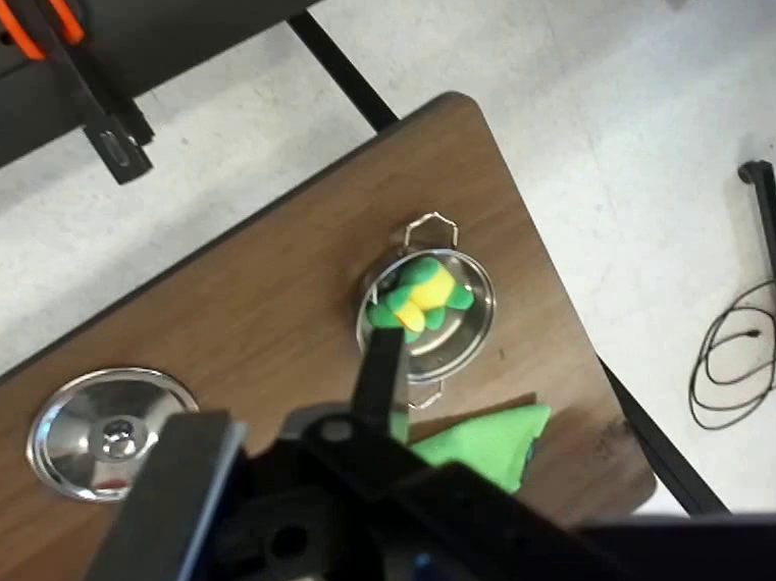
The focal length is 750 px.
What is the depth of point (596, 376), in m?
0.620
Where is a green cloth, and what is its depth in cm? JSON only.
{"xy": [483, 442], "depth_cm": 58.1}
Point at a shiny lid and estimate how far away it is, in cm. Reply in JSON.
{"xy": [94, 432], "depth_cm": 45.9}
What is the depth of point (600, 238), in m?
1.529
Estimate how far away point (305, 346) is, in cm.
50.0
